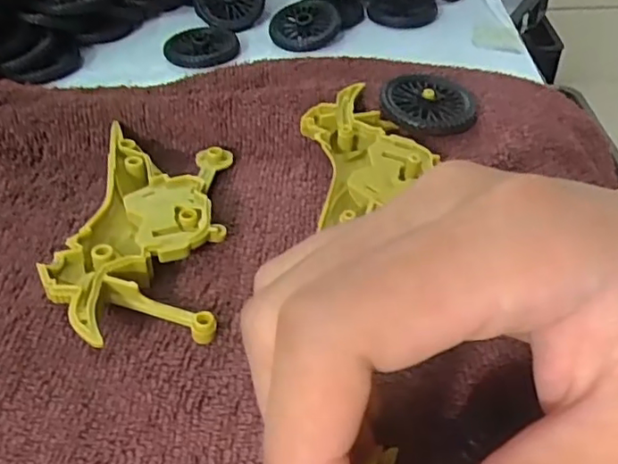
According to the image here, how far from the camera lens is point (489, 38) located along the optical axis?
0.314m

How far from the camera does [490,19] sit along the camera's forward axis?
330mm

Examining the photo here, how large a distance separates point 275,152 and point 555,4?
204.7 cm

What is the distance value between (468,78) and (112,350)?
0.628 feet

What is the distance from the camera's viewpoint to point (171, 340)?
6.88 inches

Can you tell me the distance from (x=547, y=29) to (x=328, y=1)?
4.521 ft

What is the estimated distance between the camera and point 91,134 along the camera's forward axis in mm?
244

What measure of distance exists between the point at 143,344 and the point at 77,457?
3.5 centimetres

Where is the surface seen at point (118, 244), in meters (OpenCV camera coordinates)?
(-0.063, 0.004, 0.198)

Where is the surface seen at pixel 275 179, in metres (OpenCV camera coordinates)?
(-0.013, -0.020, 0.228)

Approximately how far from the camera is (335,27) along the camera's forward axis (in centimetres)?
31.3

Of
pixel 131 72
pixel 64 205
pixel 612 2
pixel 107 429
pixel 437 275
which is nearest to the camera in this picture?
pixel 437 275

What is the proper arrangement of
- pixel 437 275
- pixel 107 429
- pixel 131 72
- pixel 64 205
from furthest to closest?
pixel 131 72
pixel 64 205
pixel 107 429
pixel 437 275

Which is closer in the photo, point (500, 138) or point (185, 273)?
point (185, 273)

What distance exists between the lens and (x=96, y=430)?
0.509ft

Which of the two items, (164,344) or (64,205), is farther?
(64,205)

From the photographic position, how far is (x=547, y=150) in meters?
0.232

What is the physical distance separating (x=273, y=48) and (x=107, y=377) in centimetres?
21.1

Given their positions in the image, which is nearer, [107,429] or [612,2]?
[107,429]

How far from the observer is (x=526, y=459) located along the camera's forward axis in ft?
0.332

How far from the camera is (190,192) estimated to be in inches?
8.34

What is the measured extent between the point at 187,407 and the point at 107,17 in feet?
0.802

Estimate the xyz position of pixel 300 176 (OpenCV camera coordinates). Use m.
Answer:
(-0.003, -0.021, 0.230)
